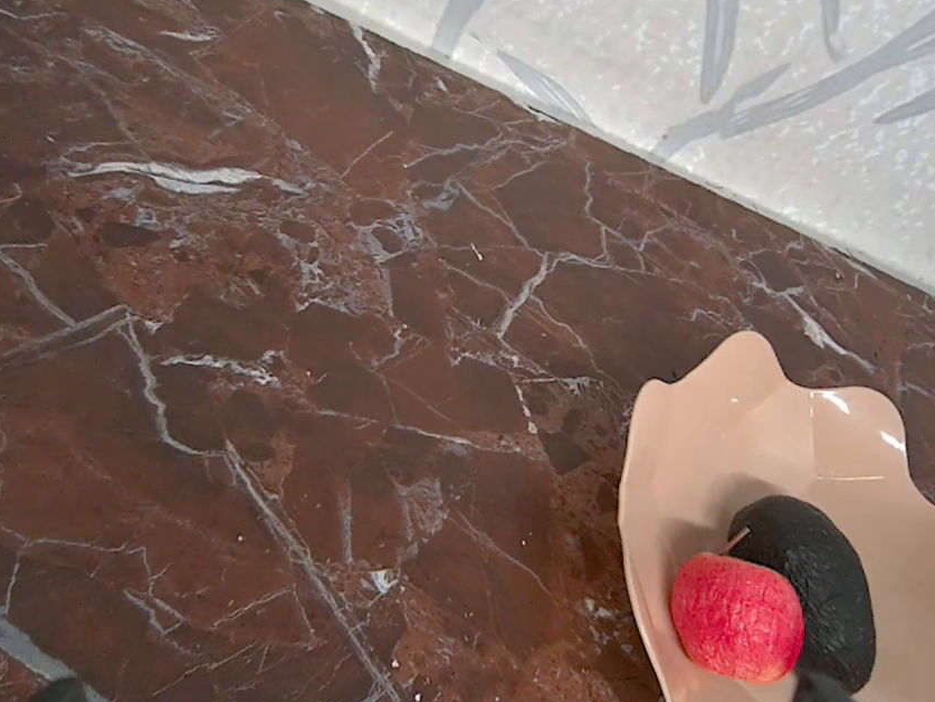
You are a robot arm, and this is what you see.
(1) Test: the red apple width greater than 5 inches? Answer yes or no.
Solution: No.
(2) What distance is there between the red apple at [736, 606] and the dark pebbly avocado at [795, 540]? Answer in inches.
Solution: About 2.4 inches.
